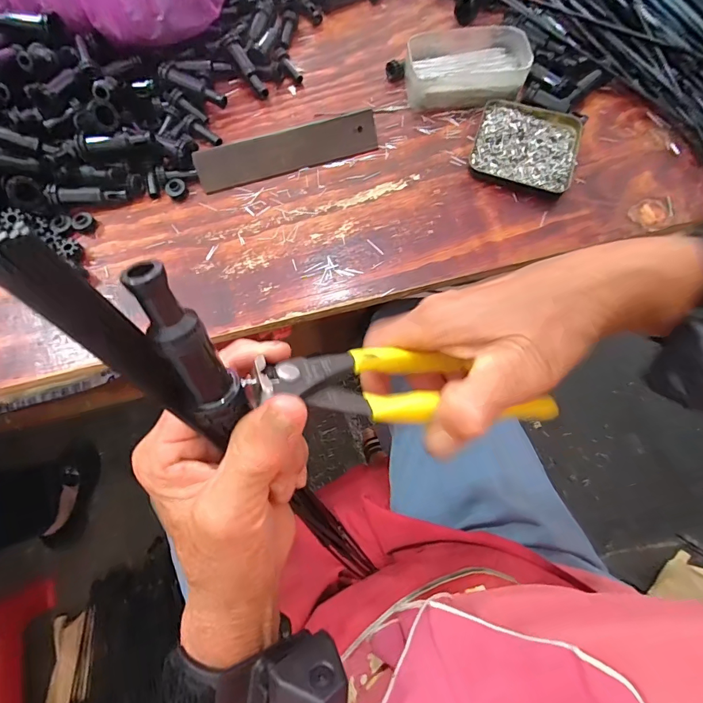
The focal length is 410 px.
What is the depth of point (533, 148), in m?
0.392
